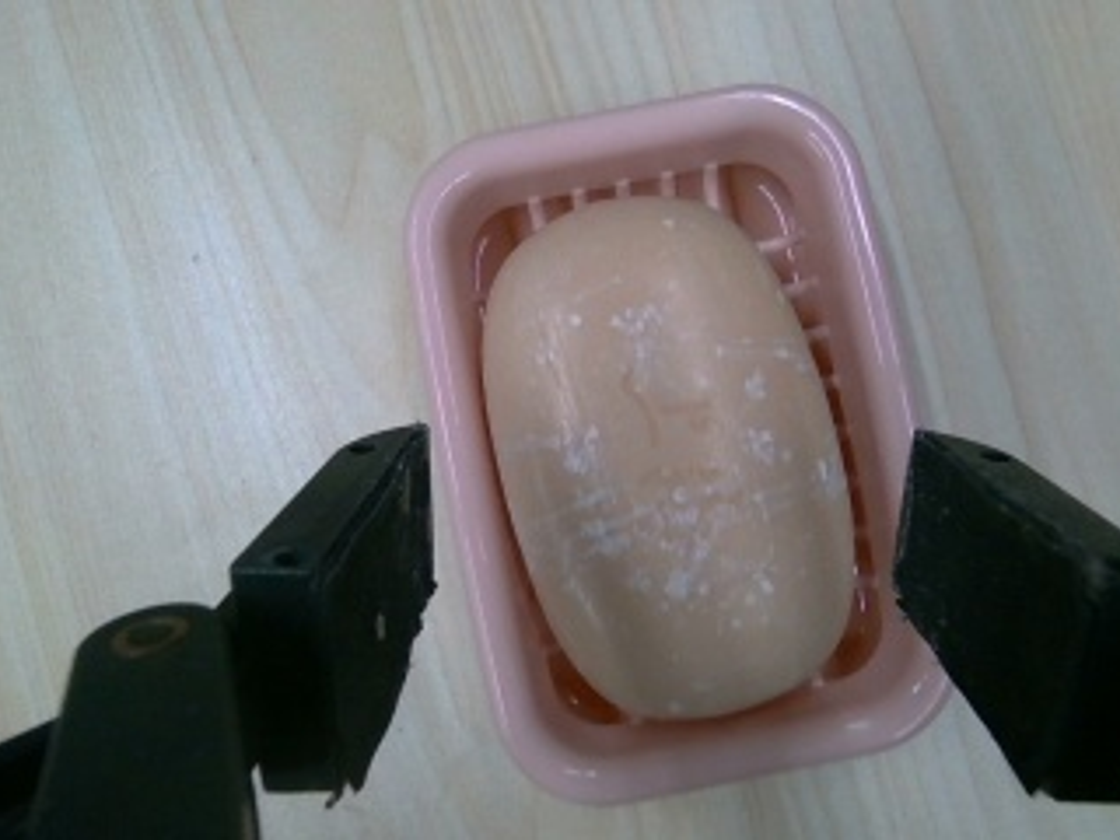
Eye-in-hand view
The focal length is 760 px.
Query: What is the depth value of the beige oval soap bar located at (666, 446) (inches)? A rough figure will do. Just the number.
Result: 5
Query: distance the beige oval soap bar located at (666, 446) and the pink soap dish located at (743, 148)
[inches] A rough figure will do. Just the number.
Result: 2
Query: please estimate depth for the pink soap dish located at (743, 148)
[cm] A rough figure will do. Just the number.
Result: 14
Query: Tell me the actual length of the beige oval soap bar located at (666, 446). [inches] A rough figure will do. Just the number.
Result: 4
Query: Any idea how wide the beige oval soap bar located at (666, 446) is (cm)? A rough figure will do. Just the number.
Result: 6
